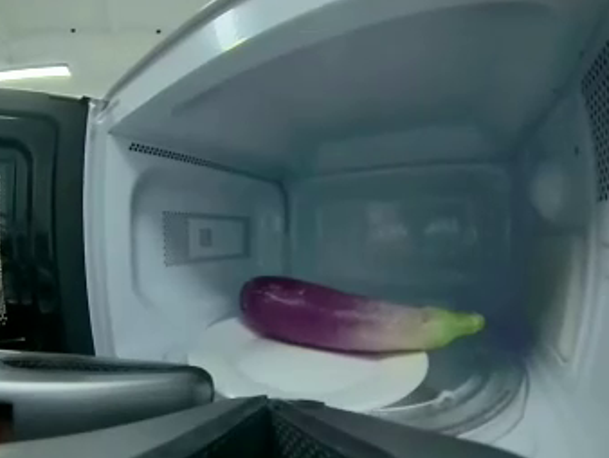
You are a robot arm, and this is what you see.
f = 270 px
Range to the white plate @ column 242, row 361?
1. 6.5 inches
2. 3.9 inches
1.
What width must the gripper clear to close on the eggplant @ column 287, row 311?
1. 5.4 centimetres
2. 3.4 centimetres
2.
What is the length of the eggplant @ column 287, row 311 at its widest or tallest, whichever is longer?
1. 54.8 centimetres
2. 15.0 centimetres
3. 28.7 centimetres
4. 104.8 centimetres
2.
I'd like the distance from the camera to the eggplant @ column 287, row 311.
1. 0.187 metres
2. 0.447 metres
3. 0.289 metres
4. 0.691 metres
1.
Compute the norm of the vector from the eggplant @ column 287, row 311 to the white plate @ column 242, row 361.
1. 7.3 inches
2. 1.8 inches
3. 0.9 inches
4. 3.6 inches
2.
